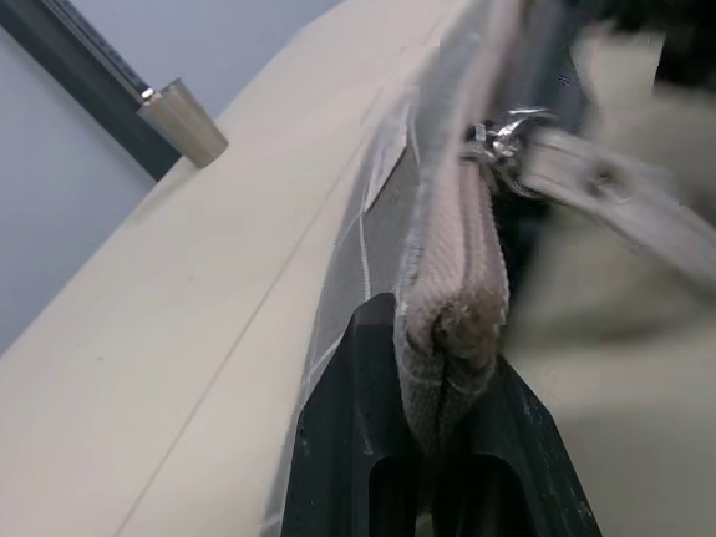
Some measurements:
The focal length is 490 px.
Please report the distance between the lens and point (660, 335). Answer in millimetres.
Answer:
Depth: 113 millimetres.
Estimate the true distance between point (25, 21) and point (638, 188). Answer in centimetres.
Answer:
Estimated: 89.5 centimetres.
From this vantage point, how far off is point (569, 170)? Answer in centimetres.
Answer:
About 7.8 centimetres.
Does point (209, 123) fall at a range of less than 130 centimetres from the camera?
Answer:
yes
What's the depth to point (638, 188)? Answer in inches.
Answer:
Estimated at 3.2 inches.
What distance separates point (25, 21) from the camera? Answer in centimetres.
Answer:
71.3 centimetres, roughly.
